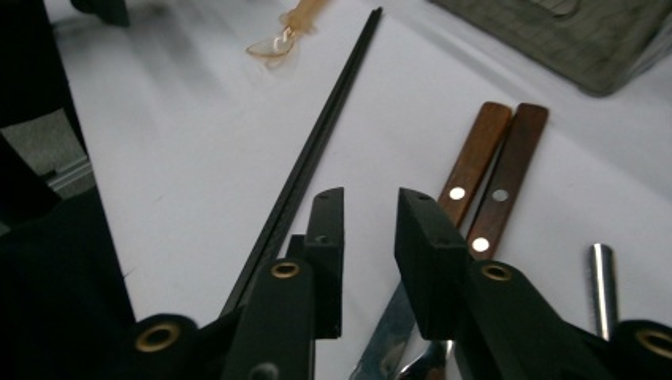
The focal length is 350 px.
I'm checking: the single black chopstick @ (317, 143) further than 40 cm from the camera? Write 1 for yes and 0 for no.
0
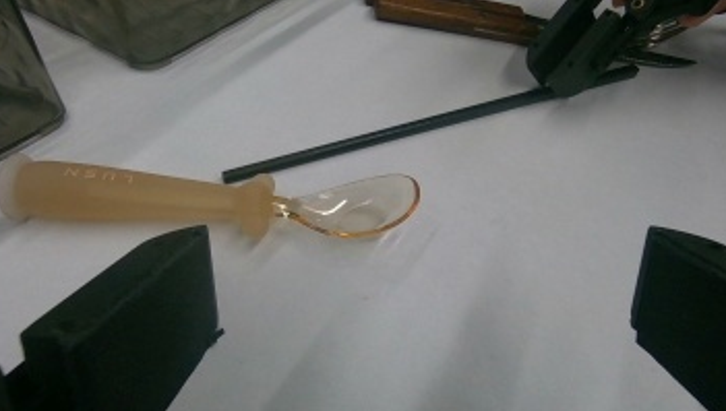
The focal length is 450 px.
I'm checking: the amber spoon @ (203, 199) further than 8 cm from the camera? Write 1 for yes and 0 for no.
1
